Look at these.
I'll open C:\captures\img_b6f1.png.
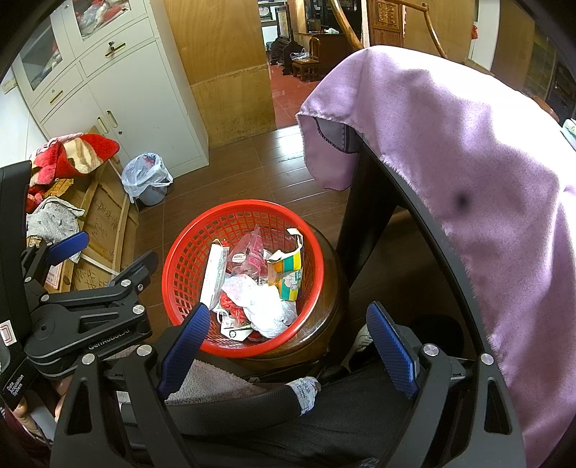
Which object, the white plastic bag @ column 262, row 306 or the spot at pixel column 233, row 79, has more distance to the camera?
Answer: the spot at pixel column 233, row 79
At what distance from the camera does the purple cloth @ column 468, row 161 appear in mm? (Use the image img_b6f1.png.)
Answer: 100 mm
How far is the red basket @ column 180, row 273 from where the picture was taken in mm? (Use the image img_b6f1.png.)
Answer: 283 mm
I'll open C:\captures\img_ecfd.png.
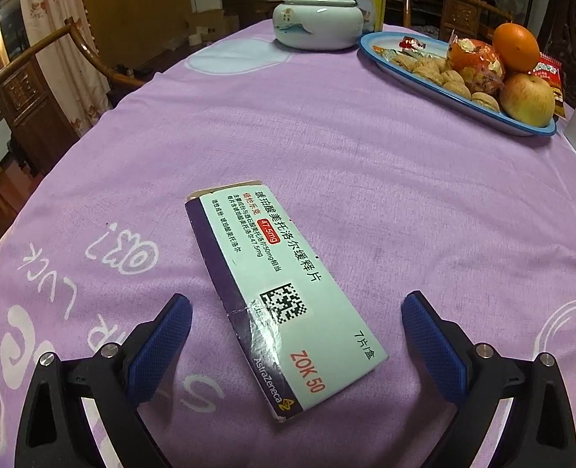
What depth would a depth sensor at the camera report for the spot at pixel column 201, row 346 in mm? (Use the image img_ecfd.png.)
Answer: 104 mm
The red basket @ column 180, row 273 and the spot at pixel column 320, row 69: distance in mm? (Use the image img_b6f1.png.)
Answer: 3267 mm
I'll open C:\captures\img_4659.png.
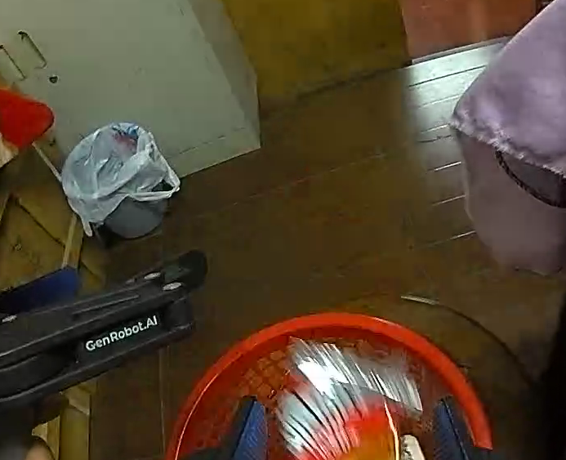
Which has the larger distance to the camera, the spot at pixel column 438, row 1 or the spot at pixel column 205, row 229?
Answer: the spot at pixel column 438, row 1
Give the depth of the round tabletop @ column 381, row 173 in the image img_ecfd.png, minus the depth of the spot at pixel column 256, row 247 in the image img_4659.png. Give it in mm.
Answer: -1004 mm
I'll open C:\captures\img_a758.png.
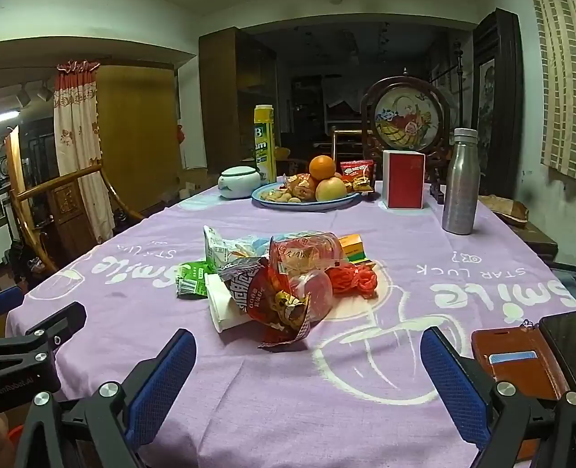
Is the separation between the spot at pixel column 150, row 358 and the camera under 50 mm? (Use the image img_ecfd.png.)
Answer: no
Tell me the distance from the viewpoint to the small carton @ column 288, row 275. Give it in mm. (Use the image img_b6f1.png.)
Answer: 283 mm
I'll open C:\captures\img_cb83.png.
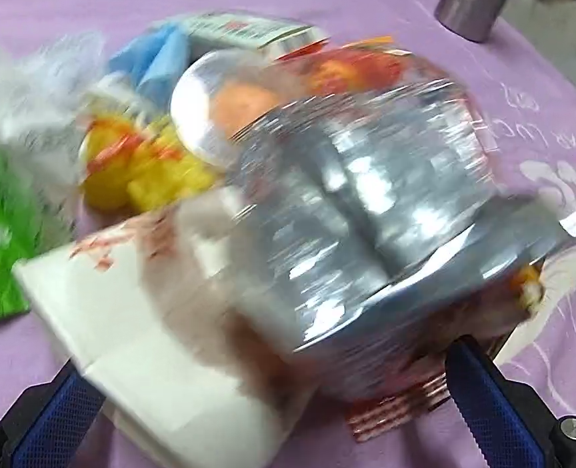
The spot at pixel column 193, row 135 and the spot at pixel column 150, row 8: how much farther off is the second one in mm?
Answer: 115 mm
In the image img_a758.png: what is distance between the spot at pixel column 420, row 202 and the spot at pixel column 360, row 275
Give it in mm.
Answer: 425 mm
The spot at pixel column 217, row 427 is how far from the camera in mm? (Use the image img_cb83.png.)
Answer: 91 mm
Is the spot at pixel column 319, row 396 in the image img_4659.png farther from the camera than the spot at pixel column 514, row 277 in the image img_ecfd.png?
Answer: yes
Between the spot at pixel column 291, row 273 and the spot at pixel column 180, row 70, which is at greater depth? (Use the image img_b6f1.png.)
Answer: the spot at pixel column 180, row 70
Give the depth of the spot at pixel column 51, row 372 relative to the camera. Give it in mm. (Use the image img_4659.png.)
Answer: 148 mm
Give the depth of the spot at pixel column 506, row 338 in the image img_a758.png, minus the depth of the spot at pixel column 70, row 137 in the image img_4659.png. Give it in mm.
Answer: -1040 mm
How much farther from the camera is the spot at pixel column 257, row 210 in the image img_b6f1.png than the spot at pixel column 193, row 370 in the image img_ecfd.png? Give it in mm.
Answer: 214 mm
